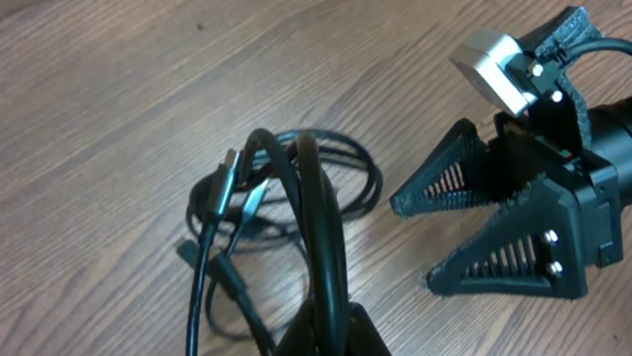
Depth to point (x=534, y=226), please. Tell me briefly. The camera sees point (x=534, y=226) at a depth of 19.4 cm.
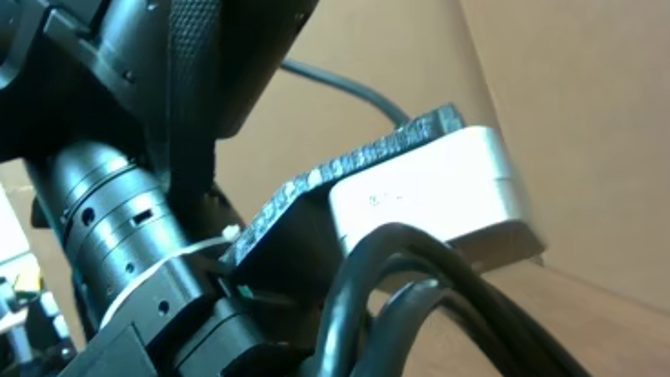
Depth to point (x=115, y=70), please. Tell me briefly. The camera sees point (x=115, y=70) at a depth of 17.7 cm.
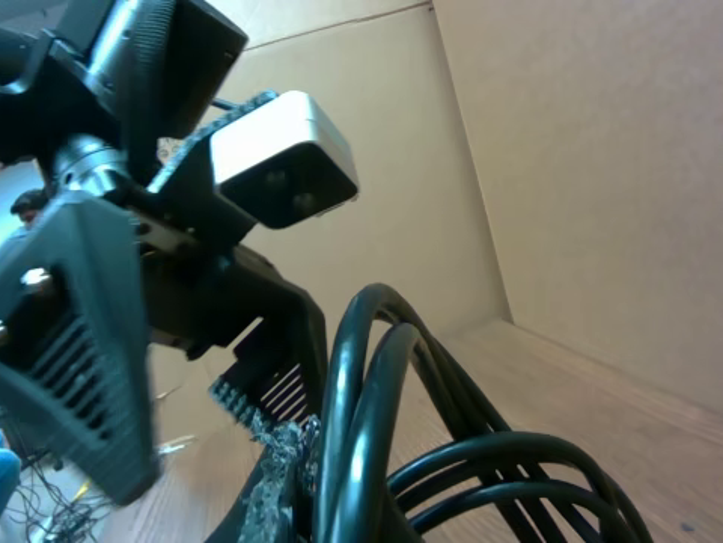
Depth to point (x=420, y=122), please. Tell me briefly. The camera sees point (x=420, y=122) at a depth of 99.4 cm.
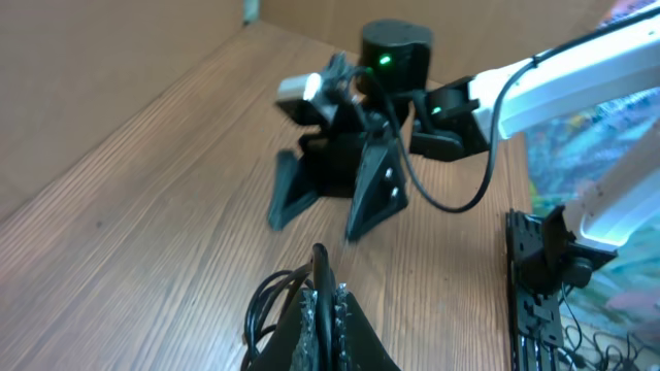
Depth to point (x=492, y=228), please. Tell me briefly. The camera sees point (x=492, y=228) at a depth of 63.6 cm.
